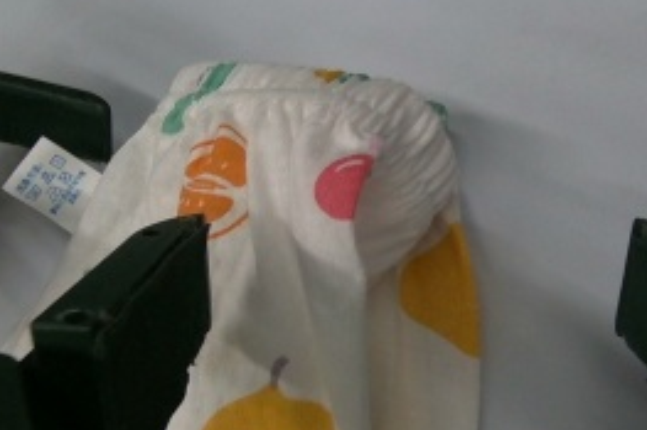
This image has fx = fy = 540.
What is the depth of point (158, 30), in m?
0.225
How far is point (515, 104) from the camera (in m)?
0.149
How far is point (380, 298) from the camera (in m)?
0.131
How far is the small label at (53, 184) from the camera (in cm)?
17.1
